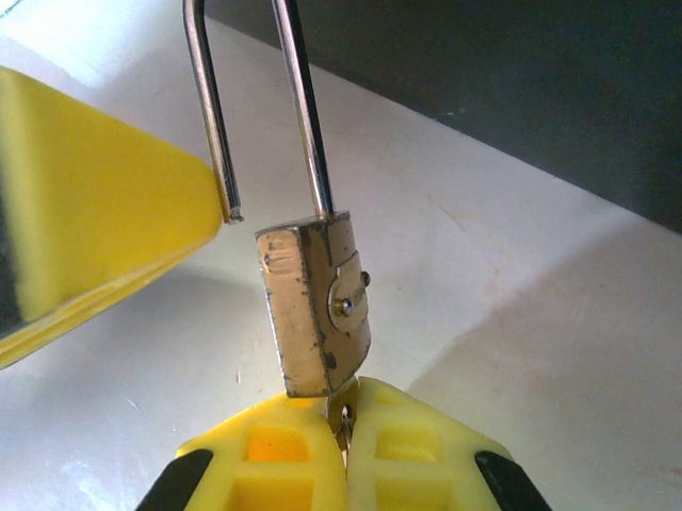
The estimated depth of the surface at [61, 476] from the camera is 6 inches.
The surface at [291, 279] and the surface at [439, 359] sit about 2 inches from each other.
Comparing the surface at [291, 279] and the surface at [566, 134], the more distant object is the surface at [566, 134].
The difference in camera distance, the surface at [92, 34] minus the surface at [439, 359], is 6 inches.
Straight-line distance, the surface at [396, 292] to the surface at [566, 134]: 2 inches.
The nearer to the camera, of the surface at [396, 292] and the surface at [580, 428], is the surface at [580, 428].
